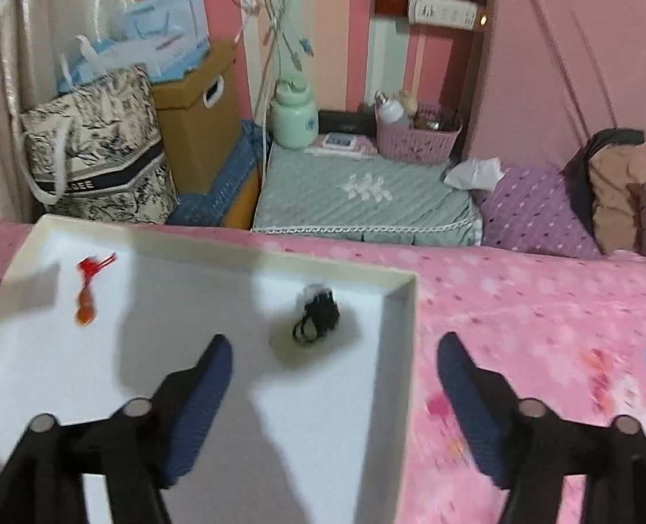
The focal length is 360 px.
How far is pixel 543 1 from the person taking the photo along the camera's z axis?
17.79 inches

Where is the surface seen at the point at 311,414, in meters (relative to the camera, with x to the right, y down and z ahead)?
(-0.008, 0.093, 0.204)

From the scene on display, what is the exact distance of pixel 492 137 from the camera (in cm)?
67.7

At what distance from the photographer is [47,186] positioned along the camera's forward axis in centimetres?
48.2

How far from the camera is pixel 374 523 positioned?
0.157 metres

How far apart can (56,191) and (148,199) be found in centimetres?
17.0

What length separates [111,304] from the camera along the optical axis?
0.801 ft

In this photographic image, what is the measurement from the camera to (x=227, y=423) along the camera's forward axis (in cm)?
20.0

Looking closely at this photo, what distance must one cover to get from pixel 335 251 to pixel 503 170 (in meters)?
0.600

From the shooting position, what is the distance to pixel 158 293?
0.251 metres

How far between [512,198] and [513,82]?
0.241 metres

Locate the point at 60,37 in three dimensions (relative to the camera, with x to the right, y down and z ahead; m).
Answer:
(-0.530, -0.433, 0.458)

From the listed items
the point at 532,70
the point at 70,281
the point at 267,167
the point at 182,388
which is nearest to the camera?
the point at 182,388

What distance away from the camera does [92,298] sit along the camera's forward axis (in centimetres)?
24.5

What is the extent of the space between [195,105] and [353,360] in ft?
1.935

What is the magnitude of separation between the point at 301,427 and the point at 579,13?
0.839m

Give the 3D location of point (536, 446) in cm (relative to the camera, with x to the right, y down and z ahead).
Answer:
(4.9, 4.4, 6.4)

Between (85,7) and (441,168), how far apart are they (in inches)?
37.27

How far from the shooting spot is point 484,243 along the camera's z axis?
0.639 m

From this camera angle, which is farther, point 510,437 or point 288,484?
point 288,484

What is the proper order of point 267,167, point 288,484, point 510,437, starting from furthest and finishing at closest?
point 267,167, point 288,484, point 510,437

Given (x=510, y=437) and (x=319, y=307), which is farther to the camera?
(x=319, y=307)
